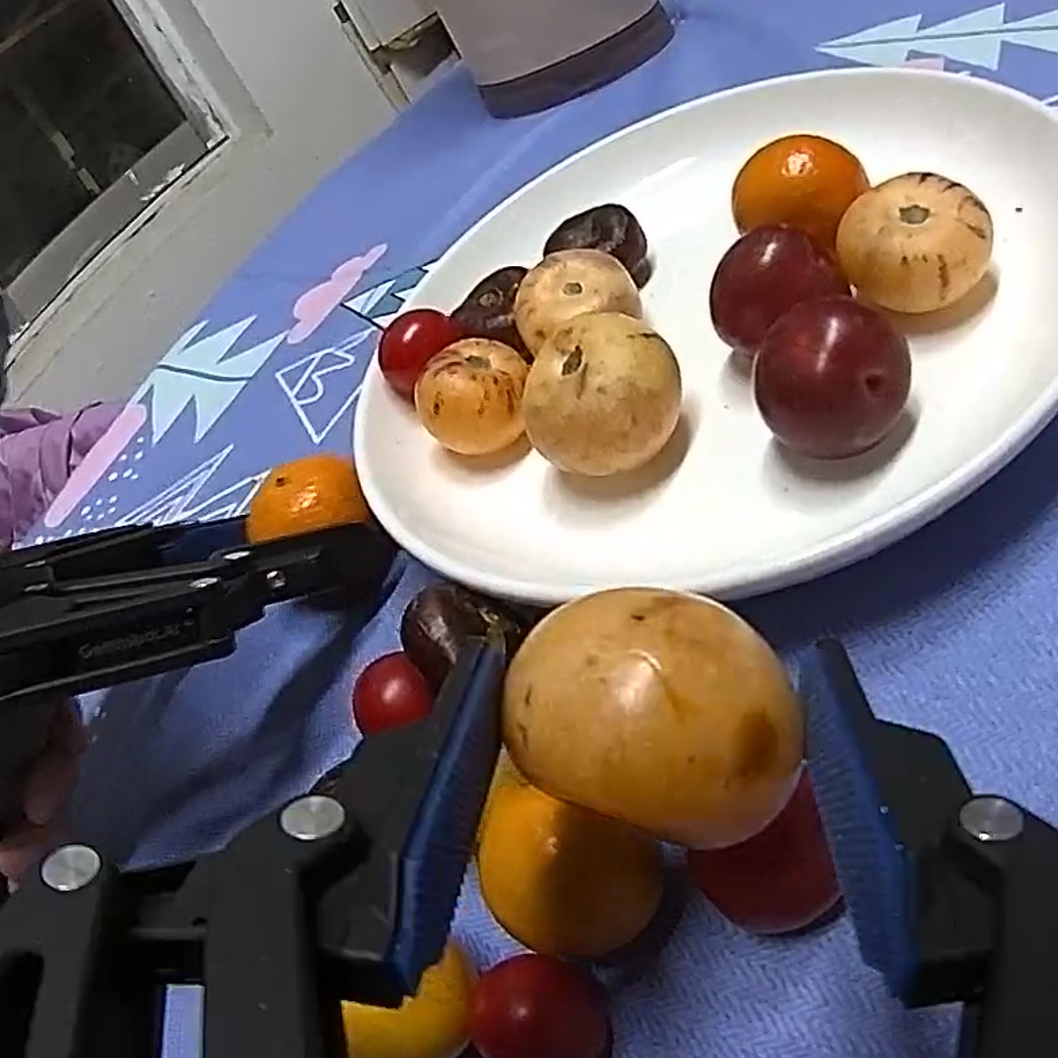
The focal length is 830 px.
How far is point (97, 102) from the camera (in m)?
1.18
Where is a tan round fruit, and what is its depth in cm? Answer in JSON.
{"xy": [912, 246], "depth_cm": 21.7}
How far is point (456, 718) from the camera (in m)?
0.10
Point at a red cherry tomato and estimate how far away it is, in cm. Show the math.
Pixel: (416, 338)
Edge pixels: (386, 378), (438, 311)
Size in the image = sqrt((438 - 386)^2 + (378 - 311)^2) = 85 px
Actual size ≈ 3.0 cm
Depth = focal length * actual size / size in the image = 830 * 3.0 / 85 = 29.3 cm
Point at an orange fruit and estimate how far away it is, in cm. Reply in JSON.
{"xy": [799, 179], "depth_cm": 24.4}
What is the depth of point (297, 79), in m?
1.39
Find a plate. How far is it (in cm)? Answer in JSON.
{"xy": [731, 514], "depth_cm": 21.7}
